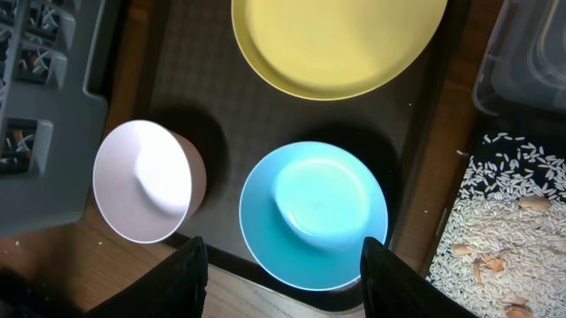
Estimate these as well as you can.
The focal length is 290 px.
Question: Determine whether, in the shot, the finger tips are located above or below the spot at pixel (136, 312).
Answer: Above

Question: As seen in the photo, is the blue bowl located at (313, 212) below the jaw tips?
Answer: Nope

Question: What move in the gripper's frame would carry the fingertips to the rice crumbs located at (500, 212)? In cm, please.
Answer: Right 17.5 cm, down 6.3 cm, forward 11.8 cm

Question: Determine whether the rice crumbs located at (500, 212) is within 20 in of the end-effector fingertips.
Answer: Yep

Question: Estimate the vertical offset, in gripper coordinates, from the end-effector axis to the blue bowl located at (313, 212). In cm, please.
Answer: Down 8.6 cm

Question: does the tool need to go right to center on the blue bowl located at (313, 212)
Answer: Yep

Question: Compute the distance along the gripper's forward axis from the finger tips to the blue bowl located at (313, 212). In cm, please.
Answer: 15.0 cm

